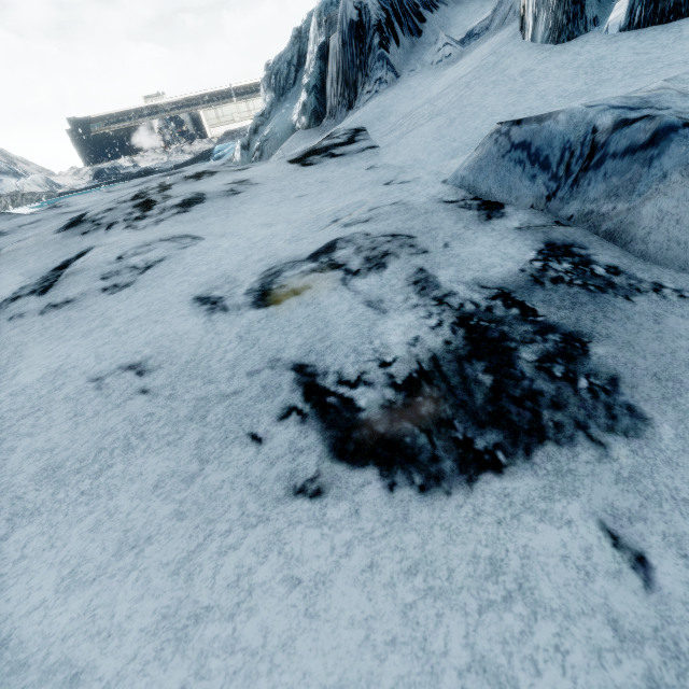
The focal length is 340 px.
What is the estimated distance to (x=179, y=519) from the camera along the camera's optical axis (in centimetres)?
110

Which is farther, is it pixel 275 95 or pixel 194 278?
pixel 275 95

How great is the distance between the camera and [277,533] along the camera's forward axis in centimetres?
99

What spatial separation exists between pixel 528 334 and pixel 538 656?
1.11 m

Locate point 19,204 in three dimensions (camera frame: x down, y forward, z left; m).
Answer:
(-8.16, 20.00, 18.84)

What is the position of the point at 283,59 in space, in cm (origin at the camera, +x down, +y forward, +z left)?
(-1073, 1298, 229)

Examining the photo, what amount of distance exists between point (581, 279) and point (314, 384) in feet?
5.02

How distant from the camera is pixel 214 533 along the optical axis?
1.04 m

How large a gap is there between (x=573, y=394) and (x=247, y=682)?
1.29 meters

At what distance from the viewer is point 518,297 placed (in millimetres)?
1712

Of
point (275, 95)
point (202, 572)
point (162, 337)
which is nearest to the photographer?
point (202, 572)

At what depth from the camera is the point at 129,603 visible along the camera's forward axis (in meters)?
0.93

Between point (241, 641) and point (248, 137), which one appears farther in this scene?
point (248, 137)

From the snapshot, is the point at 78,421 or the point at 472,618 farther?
the point at 78,421

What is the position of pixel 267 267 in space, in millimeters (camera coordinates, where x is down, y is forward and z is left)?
(-551, 2467, 551)

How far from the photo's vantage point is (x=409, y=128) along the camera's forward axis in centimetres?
577

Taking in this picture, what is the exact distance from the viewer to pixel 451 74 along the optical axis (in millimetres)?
6625

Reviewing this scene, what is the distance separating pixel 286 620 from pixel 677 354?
5.65ft

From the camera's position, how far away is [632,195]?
83.2 inches

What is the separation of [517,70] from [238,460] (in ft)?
20.7

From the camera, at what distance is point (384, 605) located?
0.84 meters

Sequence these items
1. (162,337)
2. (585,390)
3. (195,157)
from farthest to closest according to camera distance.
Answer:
(195,157), (162,337), (585,390)

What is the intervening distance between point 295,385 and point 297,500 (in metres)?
0.49
